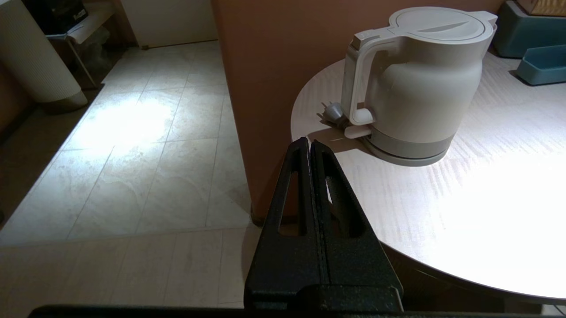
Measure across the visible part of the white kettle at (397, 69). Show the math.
True size ≈ 17.3 cm
Endpoints: (347, 48), (471, 100)
Size in pixels = √((471 - 347)² + (100 - 48)²) = 134 px
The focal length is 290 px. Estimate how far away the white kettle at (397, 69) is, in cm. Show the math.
Distance from the camera = focal length · true size / size in pixels = 290 · 17.3 / 134 = 37.4 cm
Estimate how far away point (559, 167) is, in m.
0.411
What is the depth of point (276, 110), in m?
0.822
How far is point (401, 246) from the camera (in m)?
0.334
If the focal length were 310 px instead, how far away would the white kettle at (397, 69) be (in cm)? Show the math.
Distance from the camera = focal length · true size / size in pixels = 310 · 17.3 / 134 = 40.0 cm
